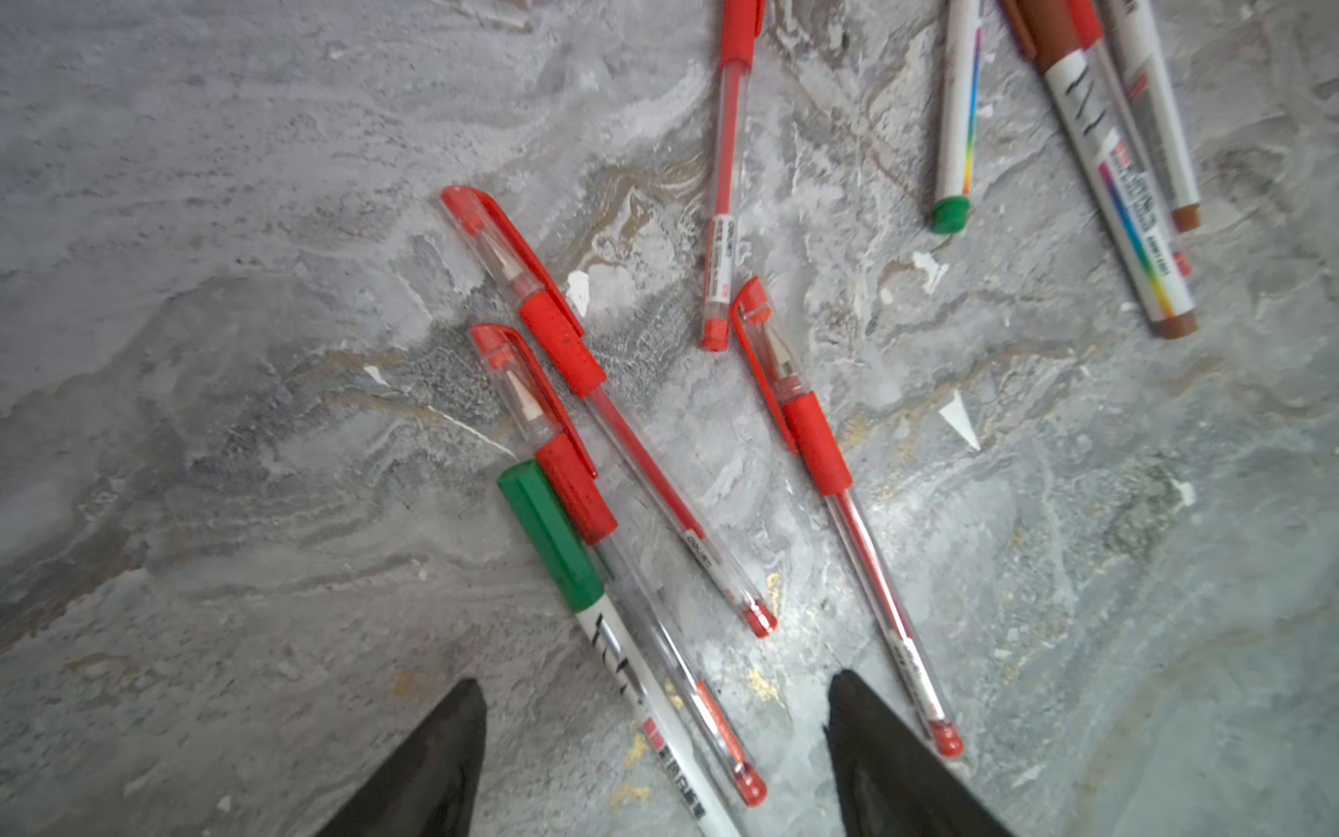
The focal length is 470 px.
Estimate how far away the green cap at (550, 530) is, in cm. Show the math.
True size ≈ 4.1 cm
Edge pixels: (513, 466), (592, 603)
Apparent size = √((592 - 513)² + (603 - 466)²) = 158 px
Depth = focal length · true size / apparent size = 470 · 4.1 / 158 = 12.2 cm
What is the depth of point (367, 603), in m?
0.127
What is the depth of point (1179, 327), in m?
0.164
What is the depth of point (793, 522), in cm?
14.7
